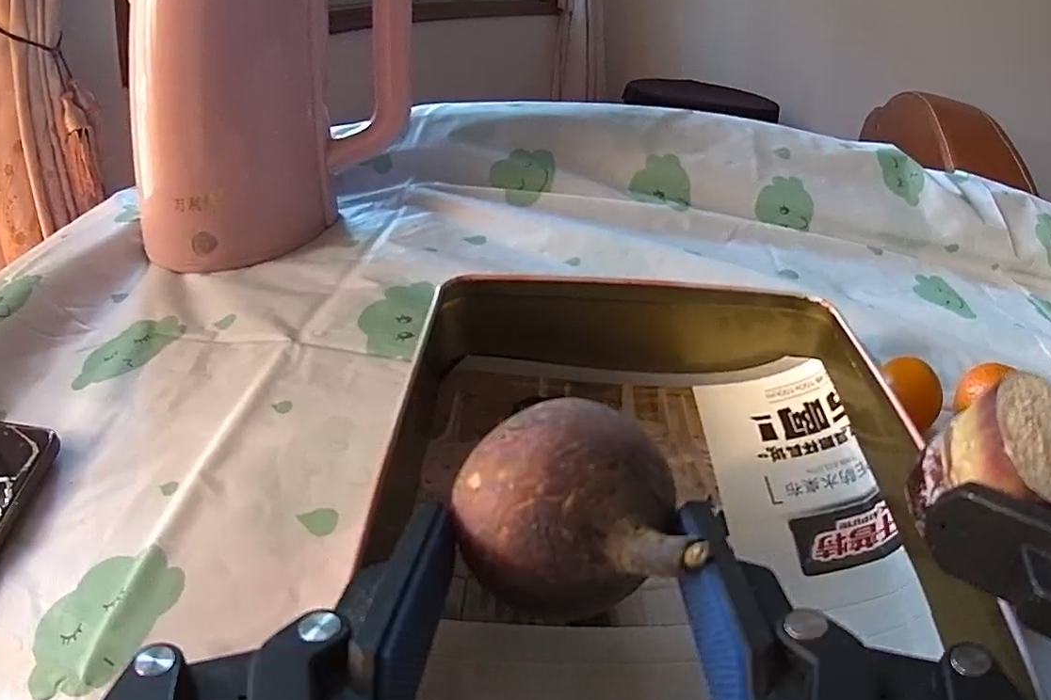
To get the pink kettle at (250,94) to the round brown fruit at (560,517), which way does it have to go in the frame: down or up?
A) up
B) down
=> B
To get to the pink kettle at (250,94), must the round brown fruit at (560,517) move right or left in the picture?
A) left
B) right
=> A
In terms of distance from the camera, is the round brown fruit at (560,517) closer or farther than the gold metal tin at (636,296)?
A) farther
B) closer
=> B
Is the round brown fruit at (560,517) thinner than 2.4 centimetres across?
A) No
B) Yes
=> A
Direction in the image for moving the pink kettle at (250,94) to the gold metal tin at (636,296)? Pick up or down.
A) up
B) down
=> B
In the wrist camera image, does the pink kettle at (250,94) need to be moved right or left to be at the gold metal tin at (636,296)?
A) left
B) right
=> B
